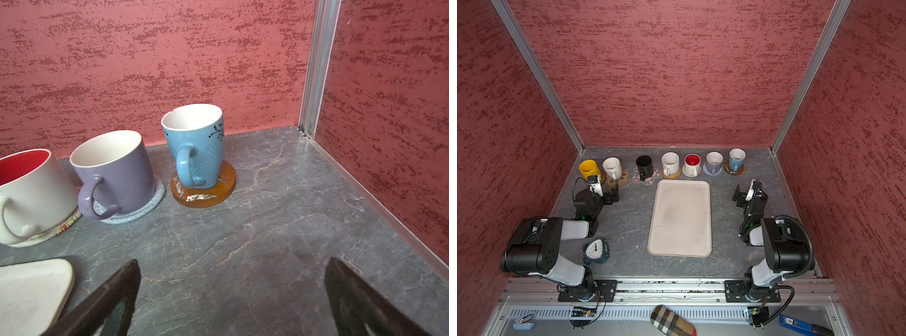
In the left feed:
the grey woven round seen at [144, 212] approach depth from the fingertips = 6.1 in
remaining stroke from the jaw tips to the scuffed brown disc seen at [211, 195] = 6.8 in
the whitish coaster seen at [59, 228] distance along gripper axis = 5.3 in
